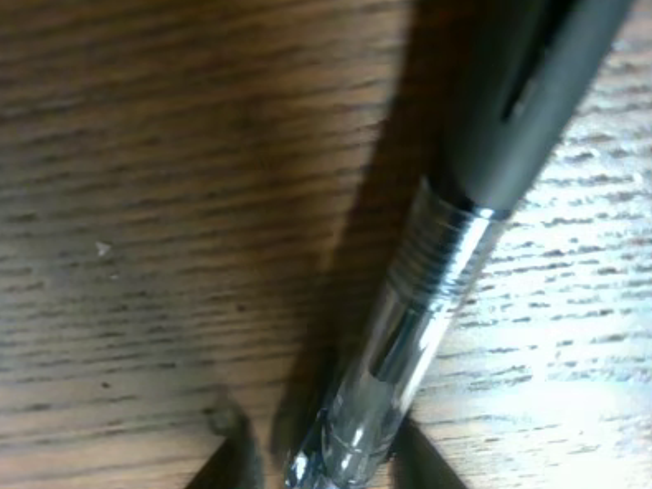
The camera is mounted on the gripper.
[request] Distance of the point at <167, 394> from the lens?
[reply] Close to 0.09m.
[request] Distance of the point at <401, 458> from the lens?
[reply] Close to 0.08m.
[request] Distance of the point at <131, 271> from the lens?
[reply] Close to 0.07m.
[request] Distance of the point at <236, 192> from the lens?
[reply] Close to 0.07m.
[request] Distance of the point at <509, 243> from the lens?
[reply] Close to 0.07m.
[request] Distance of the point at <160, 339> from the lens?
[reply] Close to 0.08m.
